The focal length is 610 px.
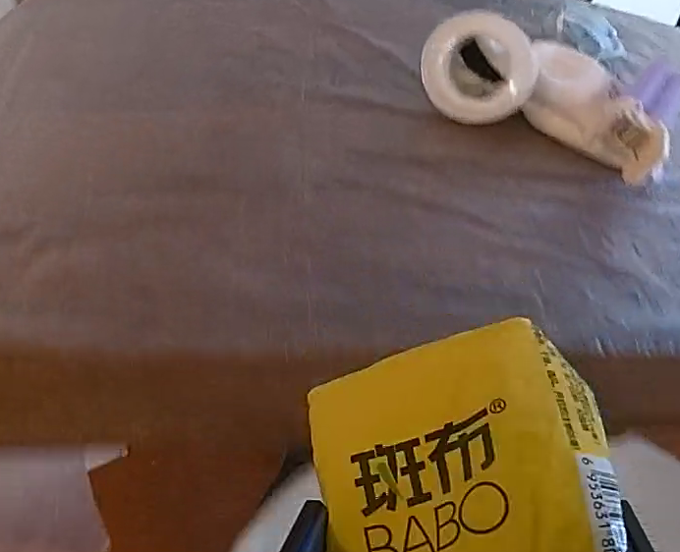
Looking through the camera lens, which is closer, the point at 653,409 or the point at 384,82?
the point at 653,409

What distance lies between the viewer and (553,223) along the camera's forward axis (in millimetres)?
218

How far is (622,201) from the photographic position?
0.234 meters

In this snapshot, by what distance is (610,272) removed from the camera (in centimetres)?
20.0

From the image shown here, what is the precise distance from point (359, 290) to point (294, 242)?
30 mm

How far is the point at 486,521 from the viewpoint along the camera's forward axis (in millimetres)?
93

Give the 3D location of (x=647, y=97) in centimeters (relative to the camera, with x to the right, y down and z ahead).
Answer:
(12.9, -8.4, 23.4)

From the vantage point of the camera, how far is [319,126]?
0.254 metres

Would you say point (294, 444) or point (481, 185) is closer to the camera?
point (294, 444)

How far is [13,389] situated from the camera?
15.2 centimetres

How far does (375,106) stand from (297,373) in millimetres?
153

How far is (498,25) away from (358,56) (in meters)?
0.095

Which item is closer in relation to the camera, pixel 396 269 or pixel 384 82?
pixel 396 269

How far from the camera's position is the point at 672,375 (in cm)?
16.9

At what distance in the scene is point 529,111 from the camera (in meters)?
0.255

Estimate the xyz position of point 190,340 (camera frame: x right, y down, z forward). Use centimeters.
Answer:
(-4.3, 1.7, 16.8)

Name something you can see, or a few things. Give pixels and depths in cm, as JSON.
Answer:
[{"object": "white wrapper", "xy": [596, 117], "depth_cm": 22.8}, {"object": "yellow BABO tissue pack", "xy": [459, 510], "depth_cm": 9.7}, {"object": "white tape roll", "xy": [474, 73], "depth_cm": 24.8}, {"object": "brown table", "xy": [174, 225], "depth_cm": 20.3}]

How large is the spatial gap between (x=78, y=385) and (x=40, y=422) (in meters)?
0.015
